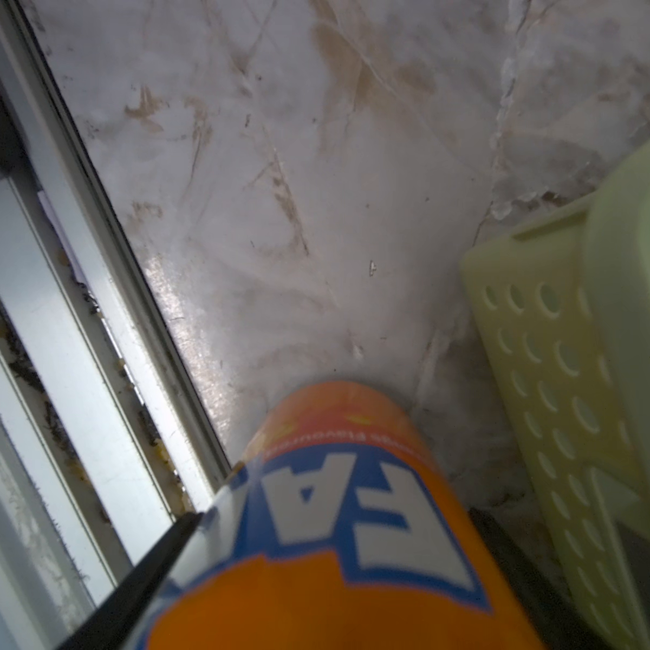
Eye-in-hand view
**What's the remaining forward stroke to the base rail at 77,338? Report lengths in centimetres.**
5.5 centimetres.

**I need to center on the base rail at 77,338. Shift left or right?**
Left, that's it.

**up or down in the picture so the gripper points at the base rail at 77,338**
Shift up.

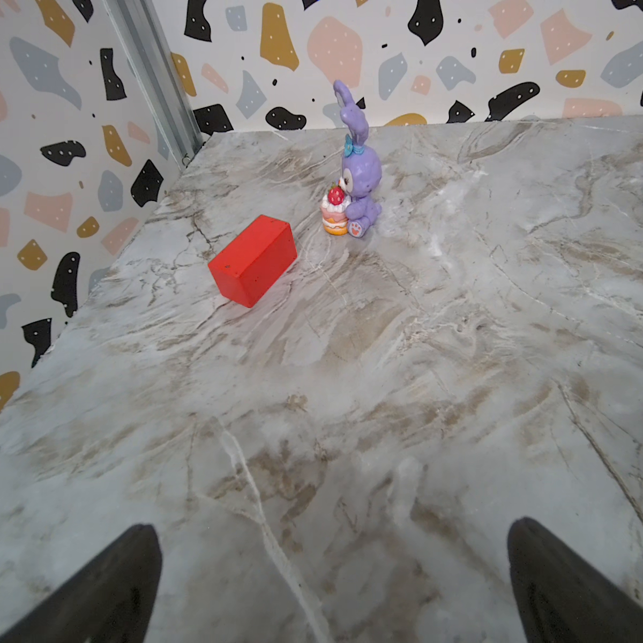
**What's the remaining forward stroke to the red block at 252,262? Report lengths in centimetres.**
16.5 centimetres.

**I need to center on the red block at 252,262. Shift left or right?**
Left, that's it.

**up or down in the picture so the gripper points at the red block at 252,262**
Shift up.

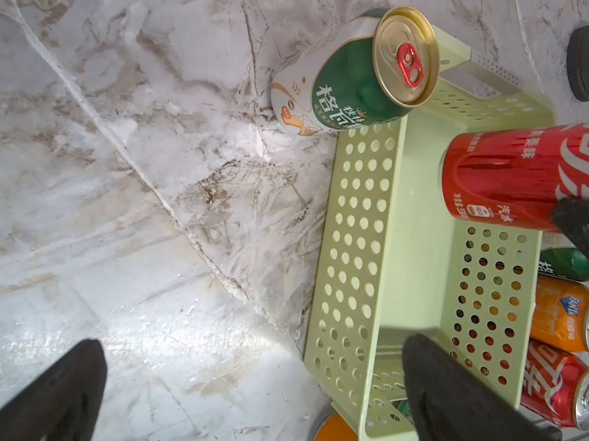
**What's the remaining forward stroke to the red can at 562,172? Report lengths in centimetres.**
8.9 centimetres.

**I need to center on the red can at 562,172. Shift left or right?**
Right, that's it.

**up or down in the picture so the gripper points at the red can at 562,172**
Shift up.

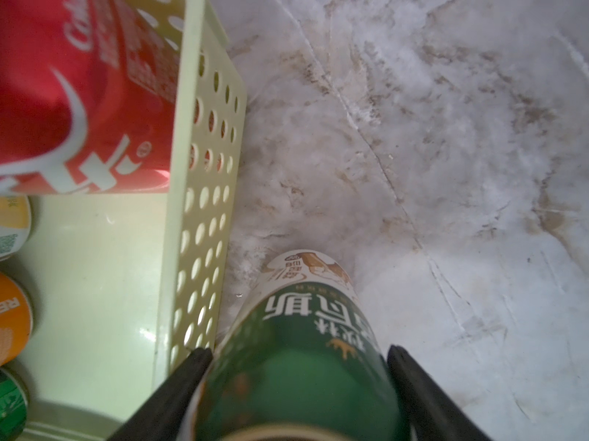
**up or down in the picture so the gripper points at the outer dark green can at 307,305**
Shift up.

